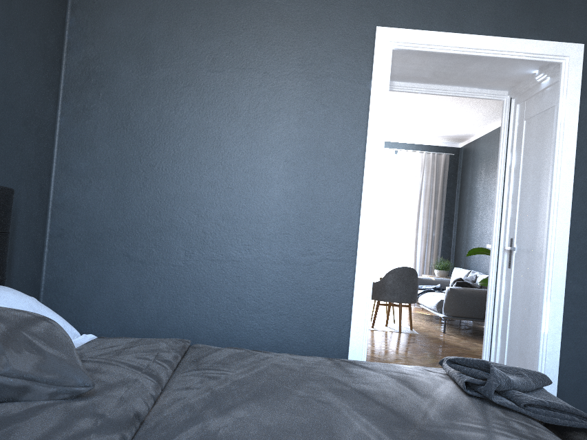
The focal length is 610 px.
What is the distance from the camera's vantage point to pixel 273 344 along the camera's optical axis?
343 centimetres

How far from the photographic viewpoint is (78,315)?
11.3 feet

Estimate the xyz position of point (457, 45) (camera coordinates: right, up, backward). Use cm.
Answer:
(93, 98, -345)

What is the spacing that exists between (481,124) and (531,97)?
5.31 metres

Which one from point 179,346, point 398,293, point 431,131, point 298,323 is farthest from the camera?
point 431,131

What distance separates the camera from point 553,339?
3407 millimetres

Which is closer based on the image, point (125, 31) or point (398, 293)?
point (125, 31)

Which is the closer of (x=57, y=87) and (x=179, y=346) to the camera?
(x=179, y=346)

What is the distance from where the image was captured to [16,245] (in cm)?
309

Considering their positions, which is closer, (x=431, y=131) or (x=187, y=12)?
(x=187, y=12)

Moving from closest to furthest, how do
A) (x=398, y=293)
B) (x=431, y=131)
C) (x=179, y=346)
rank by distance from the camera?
(x=179, y=346)
(x=398, y=293)
(x=431, y=131)

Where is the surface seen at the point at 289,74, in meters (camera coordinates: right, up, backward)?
(-0.02, 0.83, -3.48)

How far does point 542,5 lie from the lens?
3.49 metres

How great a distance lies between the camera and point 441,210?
1093 cm

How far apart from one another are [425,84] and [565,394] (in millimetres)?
2262

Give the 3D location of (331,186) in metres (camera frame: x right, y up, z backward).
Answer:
(0.21, 0.19, -3.46)

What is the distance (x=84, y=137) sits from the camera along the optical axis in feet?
11.4

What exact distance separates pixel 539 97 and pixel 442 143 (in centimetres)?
728

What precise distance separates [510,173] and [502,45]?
1.15 metres

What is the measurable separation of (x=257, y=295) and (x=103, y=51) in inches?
64.6

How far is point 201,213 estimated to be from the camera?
11.3 feet

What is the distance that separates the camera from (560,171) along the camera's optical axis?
3441 millimetres

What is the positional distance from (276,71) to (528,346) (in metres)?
2.28
